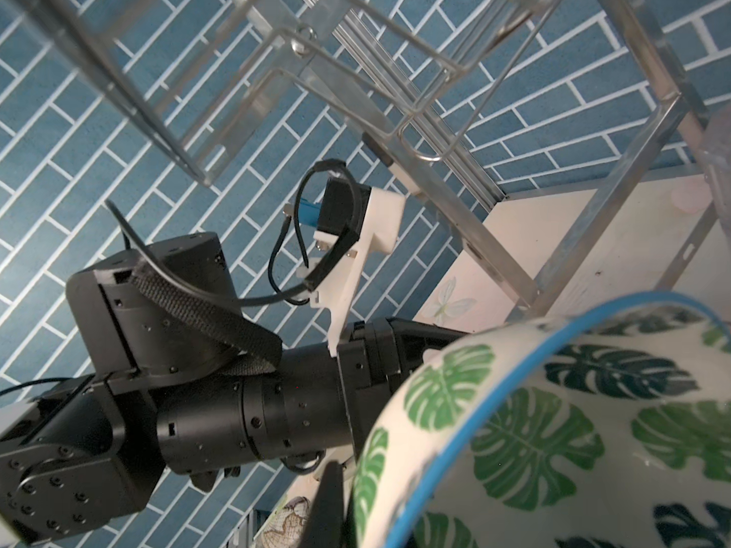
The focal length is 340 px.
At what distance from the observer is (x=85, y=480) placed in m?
0.145

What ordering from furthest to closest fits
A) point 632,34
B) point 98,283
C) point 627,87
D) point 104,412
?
point 627,87 → point 632,34 → point 104,412 → point 98,283

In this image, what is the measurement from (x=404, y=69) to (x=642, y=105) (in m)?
0.345

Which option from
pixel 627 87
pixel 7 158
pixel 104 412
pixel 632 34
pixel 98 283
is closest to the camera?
pixel 98 283

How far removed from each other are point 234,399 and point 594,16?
454mm

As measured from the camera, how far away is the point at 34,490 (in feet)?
0.469

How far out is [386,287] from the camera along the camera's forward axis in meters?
0.655

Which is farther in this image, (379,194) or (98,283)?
(379,194)

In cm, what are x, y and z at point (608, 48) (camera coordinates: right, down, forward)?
(24.7, -21.6, 36.6)

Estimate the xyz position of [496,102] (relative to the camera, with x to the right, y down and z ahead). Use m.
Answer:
(0.192, -0.236, 0.518)

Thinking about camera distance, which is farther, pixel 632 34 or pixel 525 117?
pixel 525 117

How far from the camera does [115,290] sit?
0.141 m

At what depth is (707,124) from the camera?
0.684 ft

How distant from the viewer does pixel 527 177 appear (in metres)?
0.605

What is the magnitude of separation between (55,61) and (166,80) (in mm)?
140

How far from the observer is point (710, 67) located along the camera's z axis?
32.3cm

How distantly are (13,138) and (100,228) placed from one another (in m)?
0.150

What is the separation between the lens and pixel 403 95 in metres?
0.611

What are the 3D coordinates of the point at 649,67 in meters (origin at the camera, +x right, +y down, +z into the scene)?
(0.171, -0.117, 0.217)

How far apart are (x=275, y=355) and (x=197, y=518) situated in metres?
0.612

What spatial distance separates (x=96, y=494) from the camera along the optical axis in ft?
0.483

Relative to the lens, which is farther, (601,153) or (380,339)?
(601,153)

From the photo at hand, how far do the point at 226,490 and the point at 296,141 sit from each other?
59.4 cm
